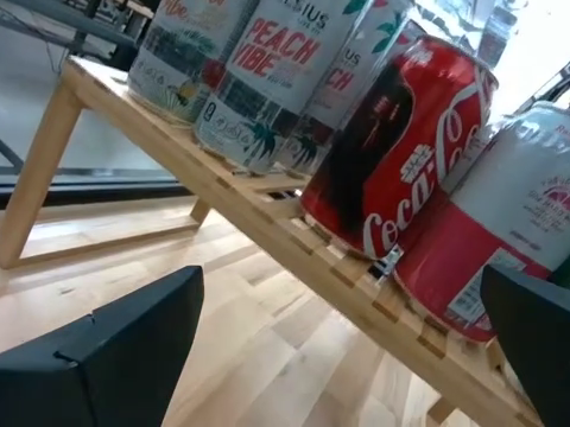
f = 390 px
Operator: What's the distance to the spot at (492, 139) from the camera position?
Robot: approx. 20 centimeters
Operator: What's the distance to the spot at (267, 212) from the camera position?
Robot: approx. 21 centimeters
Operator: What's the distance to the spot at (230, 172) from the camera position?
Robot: approx. 24 centimeters
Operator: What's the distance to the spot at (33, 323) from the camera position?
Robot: approx. 28 centimeters
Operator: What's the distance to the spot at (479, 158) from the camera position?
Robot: approx. 20 centimeters
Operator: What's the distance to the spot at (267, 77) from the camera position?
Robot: approx. 22 centimeters
